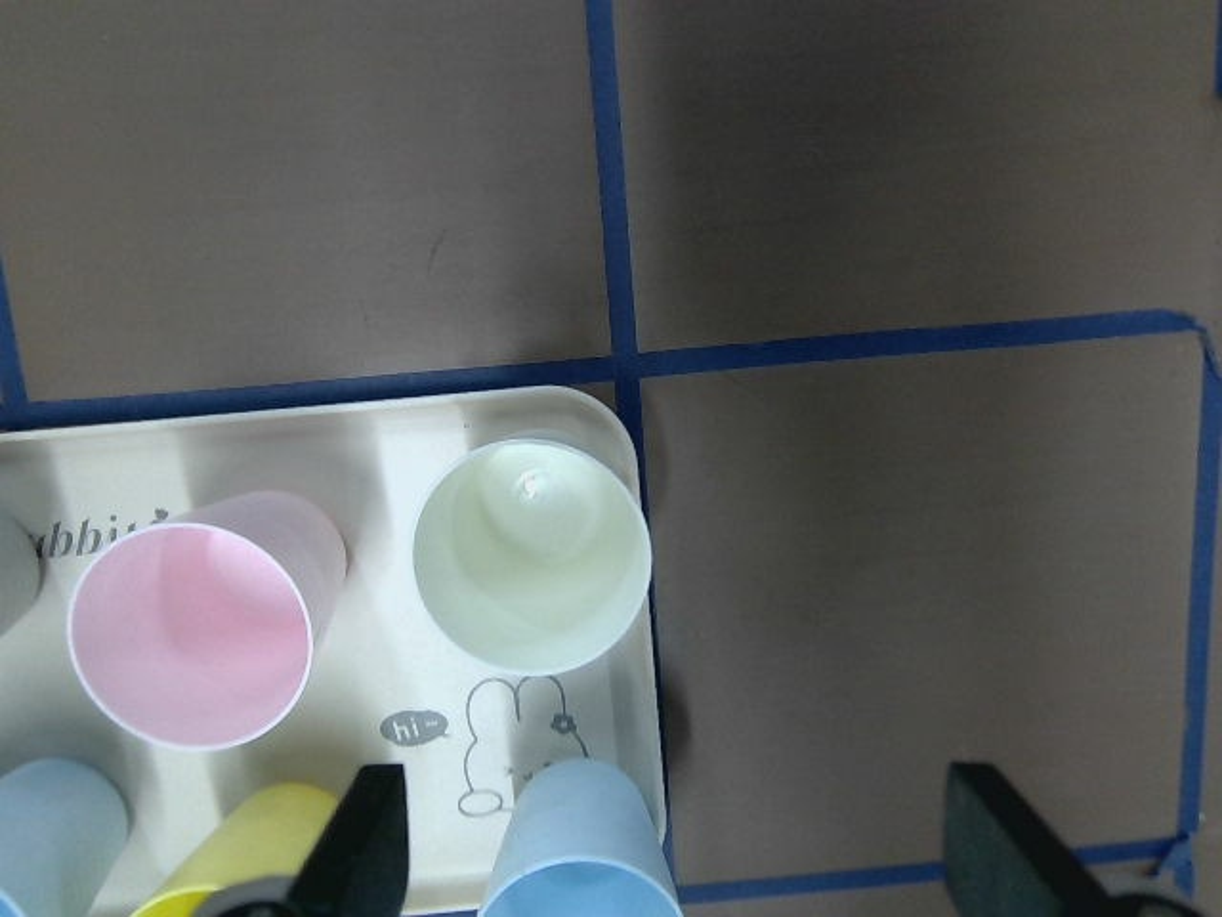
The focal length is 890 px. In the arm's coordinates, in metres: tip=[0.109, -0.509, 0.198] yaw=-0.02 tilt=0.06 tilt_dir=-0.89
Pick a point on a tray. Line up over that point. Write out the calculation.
Tray: at (392, 696)
Where the gripper would land: (640, 573)
Offset right in the image: about -0.102 m
Offset up in the image: about -0.072 m
Image right, in the arm's axes = (cos(yaw), sin(yaw)) = (cos(-0.02), sin(-0.02)) = (1.000, -0.020)
Image up, in the arm's axes = (-sin(yaw), cos(yaw)) = (0.020, 1.000)
Move = offset right * image right + offset up * image up = -0.102 * (1.000, -0.020) + (-0.072) * (0.020, 1.000) = (-0.103, -0.070) m
Target = tip + move = (0.109, -0.509) + (-0.103, -0.070) = (0.006, -0.579) m
Distance to move = sqrt((-0.103)^2 + (-0.070)^2) = 0.125 m
Already lined up (within 0.02 m)? 0.125 >= 0.02, so no
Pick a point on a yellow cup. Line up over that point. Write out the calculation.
Yellow cup: at (270, 835)
Where the gripper would land: (640, 573)
Offset right in the image: about -0.139 m
Offset up in the image: about -0.105 m
Image right, in the arm's axes = (cos(yaw), sin(yaw)) = (cos(-0.02), sin(-0.02)) = (1.000, -0.020)
Image up, in the arm's axes = (-sin(yaw), cos(yaw)) = (0.020, 1.000)
Move = offset right * image right + offset up * image up = -0.139 * (1.000, -0.020) + (-0.105) * (0.020, 1.000) = (-0.141, -0.102) m
Target = tip + move = (0.109, -0.509) + (-0.141, -0.102) = (-0.032, -0.611) m
Distance to move = sqrt((-0.141)^2 + (-0.102)^2) = 0.174 m
Already lined up (within 0.02 m)? 0.174 >= 0.02, so no
